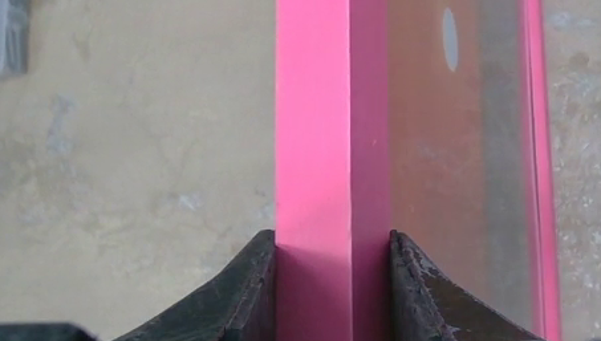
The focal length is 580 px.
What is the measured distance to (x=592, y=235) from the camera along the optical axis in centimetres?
39.3

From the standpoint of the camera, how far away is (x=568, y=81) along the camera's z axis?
0.41 metres

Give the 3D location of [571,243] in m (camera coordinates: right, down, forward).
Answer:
(0.192, 0.052, 0.397)

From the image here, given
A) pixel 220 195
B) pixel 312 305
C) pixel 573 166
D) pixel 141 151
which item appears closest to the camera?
pixel 312 305

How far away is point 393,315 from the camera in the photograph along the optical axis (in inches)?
4.96

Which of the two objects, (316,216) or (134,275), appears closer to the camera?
(316,216)

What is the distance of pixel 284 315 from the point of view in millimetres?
124

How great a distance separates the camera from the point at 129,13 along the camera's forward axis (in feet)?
1.83

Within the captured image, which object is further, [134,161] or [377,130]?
[134,161]

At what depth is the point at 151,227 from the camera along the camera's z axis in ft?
1.73

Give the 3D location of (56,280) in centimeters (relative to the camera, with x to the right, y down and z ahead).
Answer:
(-22.7, 10.2, 56.0)

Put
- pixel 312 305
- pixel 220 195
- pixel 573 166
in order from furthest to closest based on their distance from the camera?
pixel 220 195
pixel 573 166
pixel 312 305

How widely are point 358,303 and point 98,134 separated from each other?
1.593 ft

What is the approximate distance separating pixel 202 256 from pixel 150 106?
14.7cm

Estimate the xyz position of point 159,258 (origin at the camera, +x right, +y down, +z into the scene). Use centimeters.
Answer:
(-12.3, 7.7, 52.2)

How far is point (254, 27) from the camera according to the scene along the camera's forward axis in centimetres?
50.8

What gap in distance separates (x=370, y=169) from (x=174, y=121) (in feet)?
1.39

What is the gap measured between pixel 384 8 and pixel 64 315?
0.51 m

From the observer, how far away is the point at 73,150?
567 millimetres

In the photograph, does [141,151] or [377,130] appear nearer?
[377,130]

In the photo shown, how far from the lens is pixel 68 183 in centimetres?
56.6

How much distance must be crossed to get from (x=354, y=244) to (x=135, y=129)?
1.498ft

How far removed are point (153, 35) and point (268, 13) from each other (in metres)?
0.12
